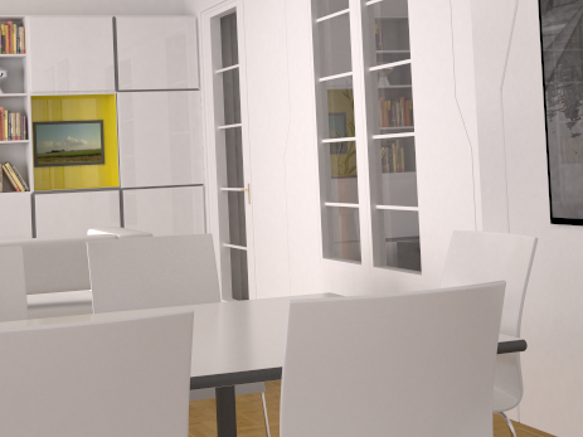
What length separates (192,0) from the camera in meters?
9.77

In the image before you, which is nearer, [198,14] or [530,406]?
[530,406]

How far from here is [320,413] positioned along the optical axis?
2.22 meters

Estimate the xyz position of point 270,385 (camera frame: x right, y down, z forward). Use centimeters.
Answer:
(-12, 88, 601)

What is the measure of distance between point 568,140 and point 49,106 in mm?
5974

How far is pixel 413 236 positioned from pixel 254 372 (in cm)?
378

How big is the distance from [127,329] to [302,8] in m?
5.66

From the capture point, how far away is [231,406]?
315 cm

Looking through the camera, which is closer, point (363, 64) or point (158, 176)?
point (363, 64)

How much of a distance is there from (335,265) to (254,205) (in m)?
1.52

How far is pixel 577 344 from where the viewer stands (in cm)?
457

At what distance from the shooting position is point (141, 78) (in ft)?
31.1

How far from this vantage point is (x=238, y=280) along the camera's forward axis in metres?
9.63

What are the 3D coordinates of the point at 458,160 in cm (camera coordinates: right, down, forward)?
(84, -29, 564)

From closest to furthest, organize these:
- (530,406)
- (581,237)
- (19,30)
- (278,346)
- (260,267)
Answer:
(278,346), (581,237), (530,406), (260,267), (19,30)

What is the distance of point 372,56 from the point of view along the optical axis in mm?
6585

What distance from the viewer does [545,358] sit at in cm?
478

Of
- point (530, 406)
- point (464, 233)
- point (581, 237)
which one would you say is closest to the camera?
point (464, 233)

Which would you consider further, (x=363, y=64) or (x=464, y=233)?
(x=363, y=64)

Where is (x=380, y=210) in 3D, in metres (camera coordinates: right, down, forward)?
(0.53, -0.05, 6.62)

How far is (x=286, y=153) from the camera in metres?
7.86

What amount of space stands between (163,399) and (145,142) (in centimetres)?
755

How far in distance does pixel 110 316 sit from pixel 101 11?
261 inches
